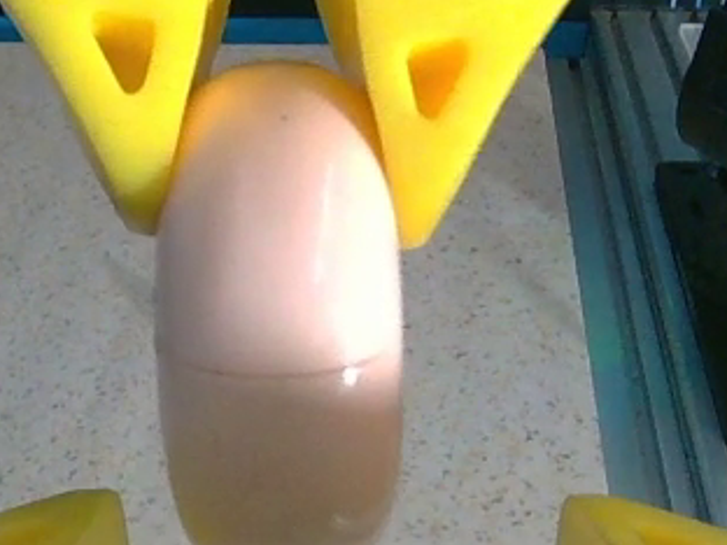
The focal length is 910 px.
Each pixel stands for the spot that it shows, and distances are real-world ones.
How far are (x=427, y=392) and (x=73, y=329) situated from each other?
0.580 feet

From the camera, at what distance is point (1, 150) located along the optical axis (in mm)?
569

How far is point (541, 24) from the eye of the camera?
7.1cm

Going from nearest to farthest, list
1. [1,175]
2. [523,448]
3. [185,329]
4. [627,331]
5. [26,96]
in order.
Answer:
[185,329], [523,448], [627,331], [1,175], [26,96]

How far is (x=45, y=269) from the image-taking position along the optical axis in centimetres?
48.1

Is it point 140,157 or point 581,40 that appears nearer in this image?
point 140,157

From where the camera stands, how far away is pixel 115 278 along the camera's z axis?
47.3 centimetres

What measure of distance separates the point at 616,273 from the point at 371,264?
1.446ft

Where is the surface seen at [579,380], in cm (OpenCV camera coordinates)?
(9.6, 4.8, 41.3)

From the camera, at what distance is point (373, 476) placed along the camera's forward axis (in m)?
0.071

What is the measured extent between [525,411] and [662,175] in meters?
0.190

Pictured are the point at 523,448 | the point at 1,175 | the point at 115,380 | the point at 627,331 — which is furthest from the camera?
the point at 1,175

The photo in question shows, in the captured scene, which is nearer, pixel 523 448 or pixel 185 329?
pixel 185 329

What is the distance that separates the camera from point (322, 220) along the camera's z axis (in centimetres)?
6.6

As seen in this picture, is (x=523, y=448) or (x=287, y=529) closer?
(x=287, y=529)

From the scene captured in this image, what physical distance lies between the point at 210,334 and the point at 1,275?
452mm

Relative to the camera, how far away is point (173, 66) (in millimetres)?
68

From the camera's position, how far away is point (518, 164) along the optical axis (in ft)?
1.771

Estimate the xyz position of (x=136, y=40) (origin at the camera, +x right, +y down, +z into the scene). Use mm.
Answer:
(-18, -18, 70)

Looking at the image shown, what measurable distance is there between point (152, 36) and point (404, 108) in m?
0.021

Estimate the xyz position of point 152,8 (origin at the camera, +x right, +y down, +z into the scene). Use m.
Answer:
(-0.016, -0.020, 0.067)

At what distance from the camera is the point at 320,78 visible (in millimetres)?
74

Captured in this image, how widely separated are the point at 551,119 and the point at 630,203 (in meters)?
0.084
